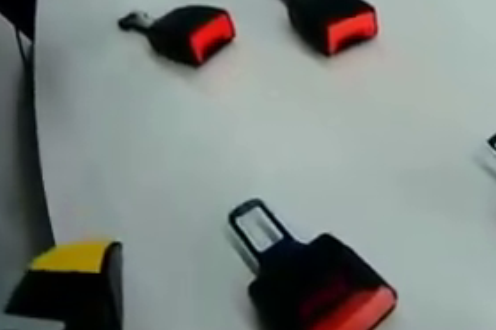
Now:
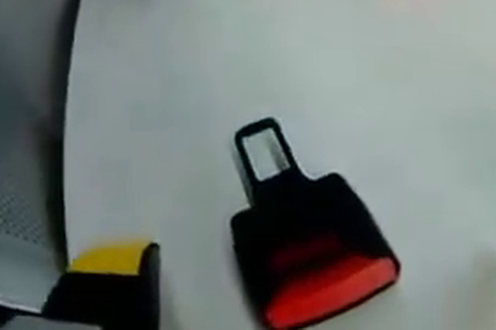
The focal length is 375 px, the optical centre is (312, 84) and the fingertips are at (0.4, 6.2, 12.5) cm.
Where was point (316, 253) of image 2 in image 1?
[330, 296]
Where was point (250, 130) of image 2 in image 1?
[240, 211]
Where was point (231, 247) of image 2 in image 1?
[252, 311]
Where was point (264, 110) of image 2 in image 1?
[246, 193]
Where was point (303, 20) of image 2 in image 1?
[258, 105]
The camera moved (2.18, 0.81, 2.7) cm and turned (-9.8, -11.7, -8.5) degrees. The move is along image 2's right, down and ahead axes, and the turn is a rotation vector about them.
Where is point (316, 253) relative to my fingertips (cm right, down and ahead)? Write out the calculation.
In image 1: (330, 296)
Lens distortion: significant, but it mostly cancels in the depth
Without the rotation = (330, 296) rotated by (9.8, 11.7, 8.5) degrees = (378, 228)
Parallax in x = 378 − 316 = 62 px
Pixels from centre = 378 − 312 = 66 px
Depth = (focal length × move right − pixels from centre × move ahead) / parallax = (375 × 2.18 − 66 × 2.7) / 62 = (817.5 − 178.2) / 62 = 639.3 / 62 = 10.3 cm
Right of the camera ≈ 0.1 cm
Down from the camera ≈ 5.0 cm
From the fingertips = (right, down, depth) − fingertips = (0.1, 5.0, 10.3) − (0.4, 6.2, 12.5) = (-0.3, -1.2, -2.2) cm
Between the fingers? maybe
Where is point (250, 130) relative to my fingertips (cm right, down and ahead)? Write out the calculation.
In image 1: (240, 211)
Lens distortion: too large to triangulate
Depth ≈ 16.7 cm
Right of the camera = (x − centre x) × depth / focal length = (250 − 312) × 16.7 / 375 = -2.8 cm
Down from the camera = (y − centre y) × depth / focal length = (130 − 84) × 16.7 / 375 = 2.0 cm
From the fingertips = (right, down, depth) − fingertips = (-2.8, 2.0, 16.7) − (0.4, 6.2, 12.5) = (-3.2, -4.2, 4.2) cm
Between the fingers? no
